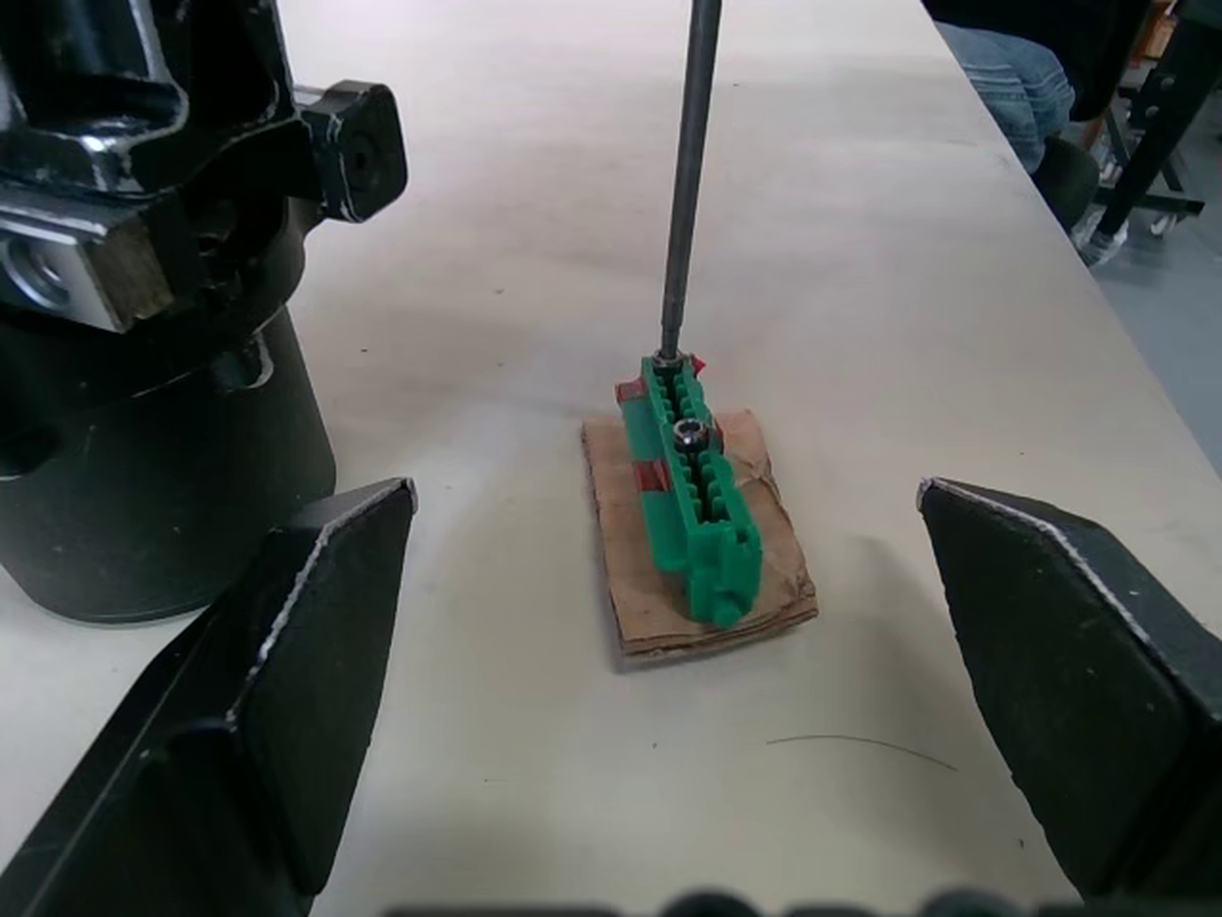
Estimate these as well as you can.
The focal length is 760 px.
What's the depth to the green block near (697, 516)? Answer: About 0.098 m
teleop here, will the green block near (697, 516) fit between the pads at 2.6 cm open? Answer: Yep
